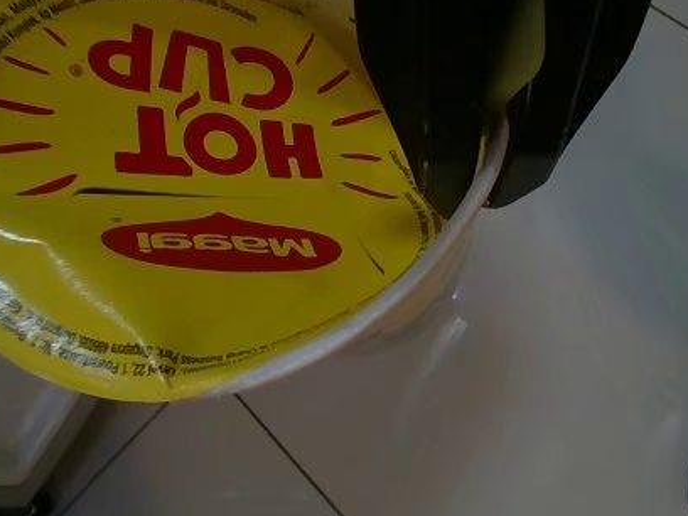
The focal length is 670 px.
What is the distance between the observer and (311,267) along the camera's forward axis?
10.8cm

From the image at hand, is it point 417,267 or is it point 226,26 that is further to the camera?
point 226,26

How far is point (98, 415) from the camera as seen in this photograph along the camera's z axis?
797 mm

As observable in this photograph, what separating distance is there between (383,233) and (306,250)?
14mm

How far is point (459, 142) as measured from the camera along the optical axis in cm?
8.4

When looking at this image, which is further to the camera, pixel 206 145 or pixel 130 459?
pixel 130 459

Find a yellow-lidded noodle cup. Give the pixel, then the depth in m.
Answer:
[177, 169], 0.117 m

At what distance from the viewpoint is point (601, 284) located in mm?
633

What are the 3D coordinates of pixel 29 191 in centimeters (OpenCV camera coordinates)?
(-4.6, -1.0, 10.5)

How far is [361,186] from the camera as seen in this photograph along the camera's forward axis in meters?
0.125

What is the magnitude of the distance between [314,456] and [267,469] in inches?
2.23

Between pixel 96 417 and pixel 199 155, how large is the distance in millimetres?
754

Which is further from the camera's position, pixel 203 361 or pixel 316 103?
pixel 316 103

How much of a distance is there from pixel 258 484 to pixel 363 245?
0.654 meters

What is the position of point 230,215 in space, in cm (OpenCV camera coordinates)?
(-1.8, -0.7, 11.4)

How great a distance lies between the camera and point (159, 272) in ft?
0.331

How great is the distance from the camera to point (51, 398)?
0.681 m

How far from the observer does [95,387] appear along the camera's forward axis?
0.283ft
